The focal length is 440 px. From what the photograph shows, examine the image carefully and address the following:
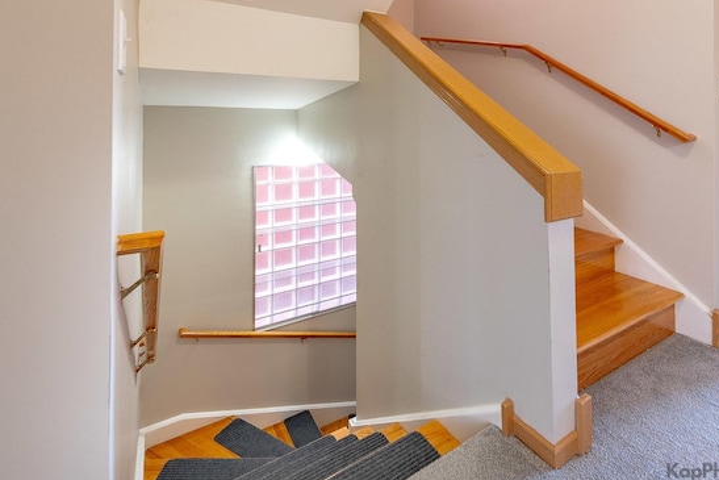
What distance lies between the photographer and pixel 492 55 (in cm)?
279

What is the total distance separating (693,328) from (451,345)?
3.79 feet

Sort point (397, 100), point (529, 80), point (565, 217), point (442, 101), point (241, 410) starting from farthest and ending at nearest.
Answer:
point (241, 410), point (529, 80), point (397, 100), point (442, 101), point (565, 217)

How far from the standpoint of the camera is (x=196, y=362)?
339 cm

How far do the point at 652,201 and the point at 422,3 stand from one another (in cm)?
249

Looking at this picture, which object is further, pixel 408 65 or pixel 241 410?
pixel 241 410

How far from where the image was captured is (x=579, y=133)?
2283 mm

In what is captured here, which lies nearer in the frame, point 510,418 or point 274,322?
point 510,418

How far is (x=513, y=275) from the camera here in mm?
1278

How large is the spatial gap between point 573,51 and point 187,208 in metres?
2.66

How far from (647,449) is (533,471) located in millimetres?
372

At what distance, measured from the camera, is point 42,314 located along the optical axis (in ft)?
2.99

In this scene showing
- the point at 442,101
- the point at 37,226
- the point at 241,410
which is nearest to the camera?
the point at 37,226

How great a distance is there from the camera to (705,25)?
1.71 m

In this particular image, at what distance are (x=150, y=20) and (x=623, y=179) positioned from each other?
2214 mm

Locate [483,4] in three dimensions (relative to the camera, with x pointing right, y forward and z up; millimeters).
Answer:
(832, 2870, 1580)

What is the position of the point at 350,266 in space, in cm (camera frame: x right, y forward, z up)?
(-8, 405, -24)

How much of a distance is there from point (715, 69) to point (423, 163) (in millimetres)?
1280

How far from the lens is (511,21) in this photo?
8.75 ft

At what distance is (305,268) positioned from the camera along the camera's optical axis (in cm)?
380

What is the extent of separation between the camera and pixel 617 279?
82.4 inches

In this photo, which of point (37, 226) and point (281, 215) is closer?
point (37, 226)

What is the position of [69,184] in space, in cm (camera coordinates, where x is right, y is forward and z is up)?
(-58, 91, 11)
